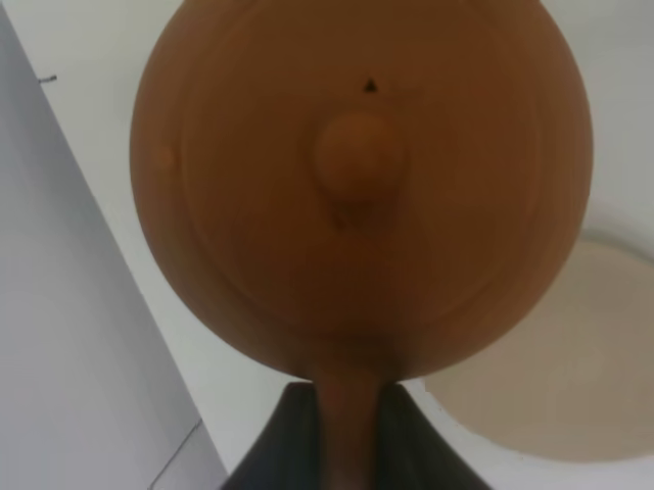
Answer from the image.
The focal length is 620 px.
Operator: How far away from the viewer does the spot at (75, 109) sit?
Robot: 0.248m
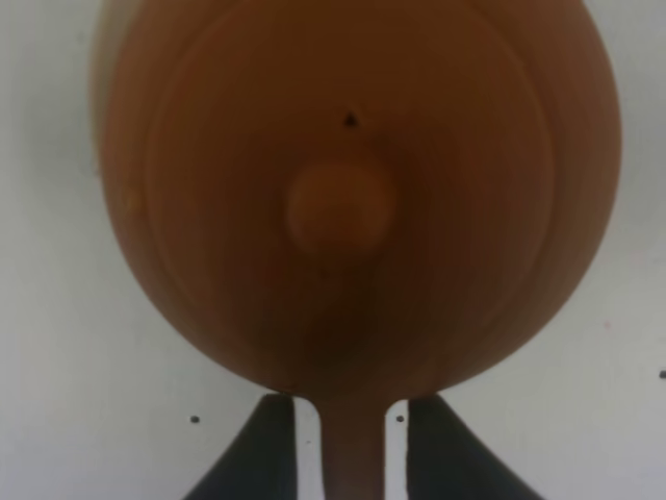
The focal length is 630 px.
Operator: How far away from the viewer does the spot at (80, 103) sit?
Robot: 0.175m
